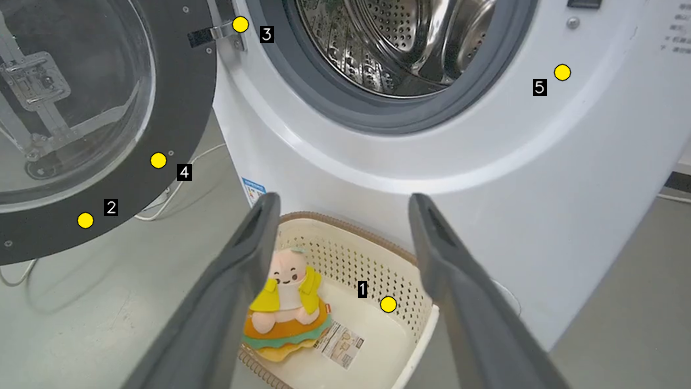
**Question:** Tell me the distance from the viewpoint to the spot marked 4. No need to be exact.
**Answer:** 18 inches

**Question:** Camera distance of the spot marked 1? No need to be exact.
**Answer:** 22 inches

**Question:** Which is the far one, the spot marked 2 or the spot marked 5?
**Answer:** the spot marked 2

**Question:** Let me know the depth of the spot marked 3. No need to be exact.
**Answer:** 17 inches

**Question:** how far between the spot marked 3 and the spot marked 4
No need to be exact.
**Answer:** 9 inches

